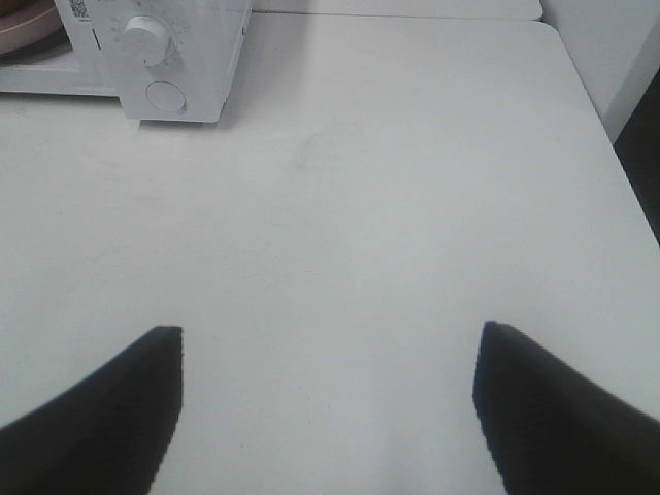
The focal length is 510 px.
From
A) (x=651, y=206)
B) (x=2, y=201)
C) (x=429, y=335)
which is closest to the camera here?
(x=429, y=335)

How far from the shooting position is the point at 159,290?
0.41m

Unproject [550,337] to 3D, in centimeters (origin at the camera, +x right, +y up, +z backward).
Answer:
(16.4, -8.2, -38.6)

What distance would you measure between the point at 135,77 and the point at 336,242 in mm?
240

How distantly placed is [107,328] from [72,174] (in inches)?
6.97

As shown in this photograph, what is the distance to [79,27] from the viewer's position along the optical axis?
0.44 meters

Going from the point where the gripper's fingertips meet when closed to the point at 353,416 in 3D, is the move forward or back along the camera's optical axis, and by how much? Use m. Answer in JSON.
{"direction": "forward", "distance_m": 0.226}

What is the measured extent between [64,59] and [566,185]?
50.6 cm

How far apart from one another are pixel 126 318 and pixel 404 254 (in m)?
0.23

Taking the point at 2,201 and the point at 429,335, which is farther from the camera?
the point at 2,201

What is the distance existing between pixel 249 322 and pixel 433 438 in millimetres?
154

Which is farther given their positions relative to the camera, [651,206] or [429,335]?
[651,206]

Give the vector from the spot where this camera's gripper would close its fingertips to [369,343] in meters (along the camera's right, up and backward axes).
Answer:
(0.029, -0.054, -0.259)

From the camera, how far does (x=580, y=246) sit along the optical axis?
44.0 centimetres

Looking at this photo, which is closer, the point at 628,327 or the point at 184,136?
the point at 628,327

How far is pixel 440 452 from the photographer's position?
333 millimetres

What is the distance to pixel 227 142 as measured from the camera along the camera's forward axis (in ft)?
1.70

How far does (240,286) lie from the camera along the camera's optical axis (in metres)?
0.41

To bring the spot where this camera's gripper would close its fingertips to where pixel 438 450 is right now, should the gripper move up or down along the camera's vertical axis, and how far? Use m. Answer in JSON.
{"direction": "down", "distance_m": 0.112}

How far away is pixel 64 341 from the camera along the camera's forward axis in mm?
378

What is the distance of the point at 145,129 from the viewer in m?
0.53

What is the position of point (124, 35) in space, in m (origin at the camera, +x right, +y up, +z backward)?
(-0.168, 0.158, -0.426)

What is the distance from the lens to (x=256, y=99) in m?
0.56

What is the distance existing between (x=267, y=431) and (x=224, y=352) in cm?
6.6

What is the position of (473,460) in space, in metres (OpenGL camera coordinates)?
(0.091, -0.148, -0.330)

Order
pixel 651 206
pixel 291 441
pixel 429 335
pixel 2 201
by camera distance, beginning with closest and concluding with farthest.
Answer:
pixel 291 441 < pixel 429 335 < pixel 2 201 < pixel 651 206

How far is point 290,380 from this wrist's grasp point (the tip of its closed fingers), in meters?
0.25
